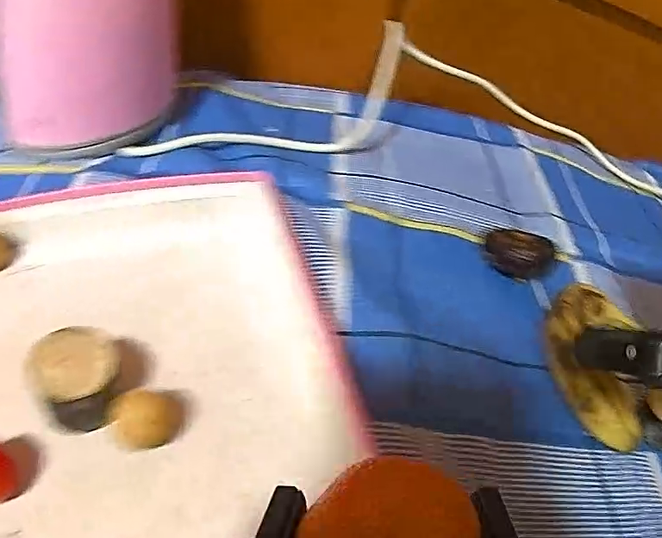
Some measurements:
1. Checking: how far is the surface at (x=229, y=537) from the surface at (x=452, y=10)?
0.488 meters
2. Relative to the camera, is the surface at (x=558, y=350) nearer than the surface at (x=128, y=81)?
yes
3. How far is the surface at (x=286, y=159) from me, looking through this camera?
0.373 meters
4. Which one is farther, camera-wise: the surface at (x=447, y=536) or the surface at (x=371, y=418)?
the surface at (x=371, y=418)
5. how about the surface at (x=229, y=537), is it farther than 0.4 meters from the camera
no
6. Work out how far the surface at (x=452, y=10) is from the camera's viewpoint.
0.472 meters
